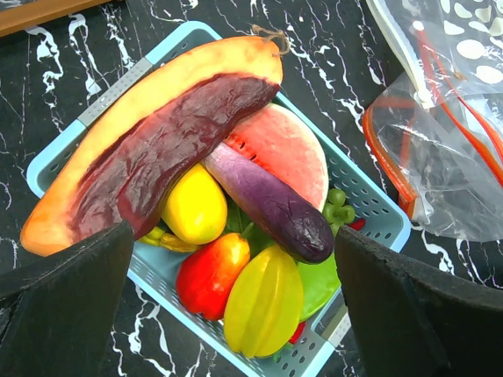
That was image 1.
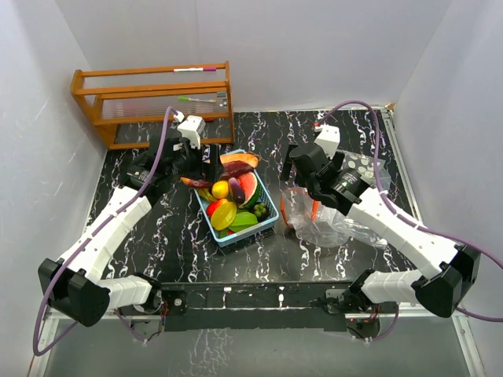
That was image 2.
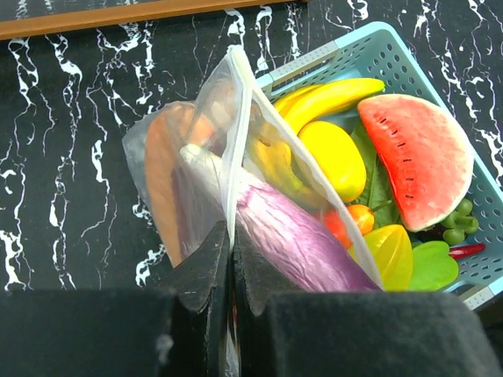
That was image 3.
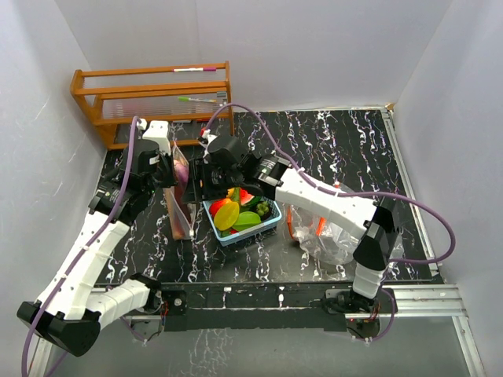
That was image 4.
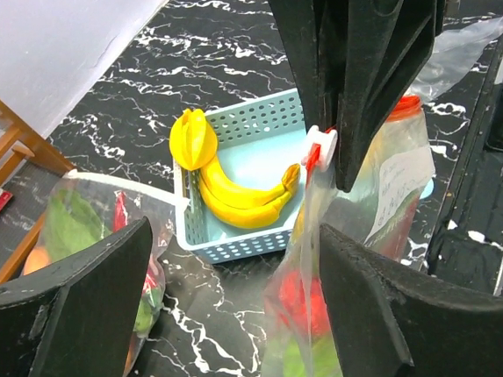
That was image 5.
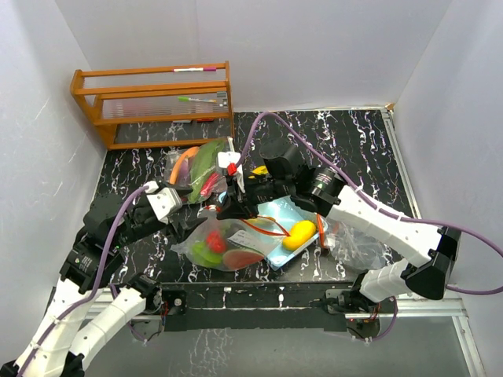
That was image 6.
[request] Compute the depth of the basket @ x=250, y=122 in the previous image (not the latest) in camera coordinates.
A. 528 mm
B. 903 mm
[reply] A
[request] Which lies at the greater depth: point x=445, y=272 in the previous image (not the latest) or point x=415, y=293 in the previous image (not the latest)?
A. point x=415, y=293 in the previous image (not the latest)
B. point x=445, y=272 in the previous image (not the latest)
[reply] B
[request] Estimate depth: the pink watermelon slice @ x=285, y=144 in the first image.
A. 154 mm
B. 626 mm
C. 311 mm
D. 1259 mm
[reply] C
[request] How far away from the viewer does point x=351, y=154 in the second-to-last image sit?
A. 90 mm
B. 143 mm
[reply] B
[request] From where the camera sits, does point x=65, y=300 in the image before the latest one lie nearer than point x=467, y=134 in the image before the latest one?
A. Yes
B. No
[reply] A
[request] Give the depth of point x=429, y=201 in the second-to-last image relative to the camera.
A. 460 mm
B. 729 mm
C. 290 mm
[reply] A
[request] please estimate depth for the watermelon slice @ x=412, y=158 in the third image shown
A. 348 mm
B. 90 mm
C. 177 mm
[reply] A
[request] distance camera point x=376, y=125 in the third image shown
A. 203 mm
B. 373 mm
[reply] B
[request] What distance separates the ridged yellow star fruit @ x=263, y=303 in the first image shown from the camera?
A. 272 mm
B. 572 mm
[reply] A
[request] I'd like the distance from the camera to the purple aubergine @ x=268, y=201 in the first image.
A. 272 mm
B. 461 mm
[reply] A
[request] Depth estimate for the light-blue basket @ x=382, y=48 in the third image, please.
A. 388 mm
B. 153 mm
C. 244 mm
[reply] A
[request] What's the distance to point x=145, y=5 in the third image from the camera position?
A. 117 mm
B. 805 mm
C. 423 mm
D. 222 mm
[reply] C
